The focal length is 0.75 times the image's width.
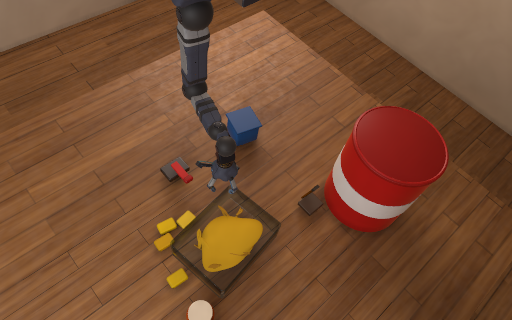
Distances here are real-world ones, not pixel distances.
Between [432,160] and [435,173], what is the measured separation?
5.6 cm

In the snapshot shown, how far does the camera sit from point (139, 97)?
1.998 meters

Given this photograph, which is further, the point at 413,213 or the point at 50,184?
the point at 413,213

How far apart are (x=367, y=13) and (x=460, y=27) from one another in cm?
86.9

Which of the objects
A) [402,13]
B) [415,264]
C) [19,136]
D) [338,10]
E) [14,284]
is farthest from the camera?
[338,10]

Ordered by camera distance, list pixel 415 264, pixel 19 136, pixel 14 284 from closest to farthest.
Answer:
pixel 14 284 → pixel 415 264 → pixel 19 136

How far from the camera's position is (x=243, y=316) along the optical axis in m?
1.476

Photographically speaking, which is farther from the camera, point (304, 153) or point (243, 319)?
point (304, 153)

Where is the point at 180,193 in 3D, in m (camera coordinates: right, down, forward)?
(-0.338, 0.150, 1.727)

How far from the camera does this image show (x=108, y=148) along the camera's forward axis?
1.812m

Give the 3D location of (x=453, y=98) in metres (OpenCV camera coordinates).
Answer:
(1.702, -0.530, 3.328)

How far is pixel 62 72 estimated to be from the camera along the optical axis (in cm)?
299.5

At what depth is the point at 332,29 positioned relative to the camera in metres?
3.654

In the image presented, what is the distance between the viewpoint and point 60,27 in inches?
127.35

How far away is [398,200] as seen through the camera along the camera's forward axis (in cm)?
146.7

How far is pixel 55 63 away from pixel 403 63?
2.953 m

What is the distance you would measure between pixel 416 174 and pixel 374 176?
147 millimetres

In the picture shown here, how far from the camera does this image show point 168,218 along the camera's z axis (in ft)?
5.436

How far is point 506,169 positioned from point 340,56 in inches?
63.53

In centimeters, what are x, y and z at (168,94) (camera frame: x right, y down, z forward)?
(-46.0, -34.4, 203.1)

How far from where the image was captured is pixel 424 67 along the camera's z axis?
3440 millimetres

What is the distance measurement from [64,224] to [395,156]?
52.84 inches
